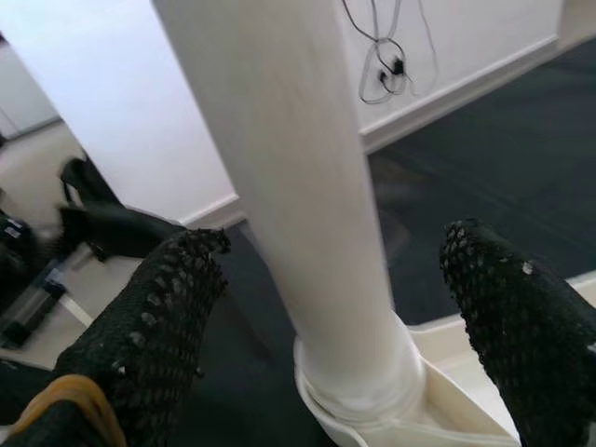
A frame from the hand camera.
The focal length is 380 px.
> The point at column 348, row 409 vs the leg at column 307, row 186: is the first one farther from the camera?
yes
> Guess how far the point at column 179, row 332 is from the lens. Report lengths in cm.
about 7.2 cm
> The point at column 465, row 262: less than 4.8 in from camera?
yes
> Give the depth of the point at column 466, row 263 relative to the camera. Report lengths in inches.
about 3.4 in
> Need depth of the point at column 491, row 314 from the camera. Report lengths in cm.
about 7.7 cm
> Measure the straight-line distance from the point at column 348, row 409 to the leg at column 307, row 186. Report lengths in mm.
about 111 mm
